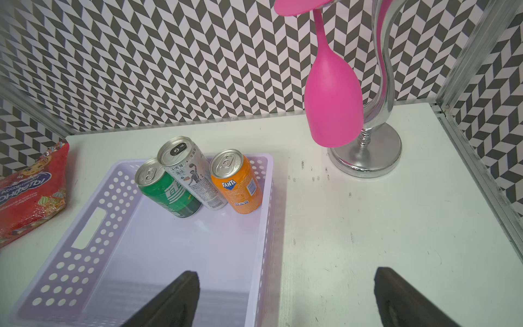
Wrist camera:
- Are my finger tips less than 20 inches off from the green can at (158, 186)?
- Yes
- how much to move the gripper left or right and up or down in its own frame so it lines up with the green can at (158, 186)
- The alignment correction needed for the green can at (158, 186) in the gripper's frame is 7.5 inches left and 2.5 inches down.
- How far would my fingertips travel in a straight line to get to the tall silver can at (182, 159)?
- From the end effector fingertips to the tall silver can at (182, 159) it is 8.9 inches.
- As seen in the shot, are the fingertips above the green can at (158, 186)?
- No.
